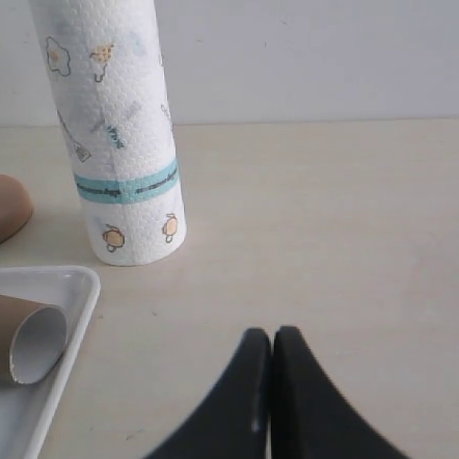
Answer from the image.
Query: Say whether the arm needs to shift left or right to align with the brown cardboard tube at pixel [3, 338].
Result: Easy: left.
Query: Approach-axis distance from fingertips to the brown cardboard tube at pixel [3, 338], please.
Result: 163 mm along the approach axis.
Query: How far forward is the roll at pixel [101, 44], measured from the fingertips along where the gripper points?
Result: About 254 mm, forward only.
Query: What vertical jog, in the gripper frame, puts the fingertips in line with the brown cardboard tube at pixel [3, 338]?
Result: You'd move 95 mm down.
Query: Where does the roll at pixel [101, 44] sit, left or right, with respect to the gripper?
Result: It's left for the roll at pixel [101, 44].
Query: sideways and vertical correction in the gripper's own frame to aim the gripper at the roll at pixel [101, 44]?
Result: Go 109 mm left and 67 mm up.
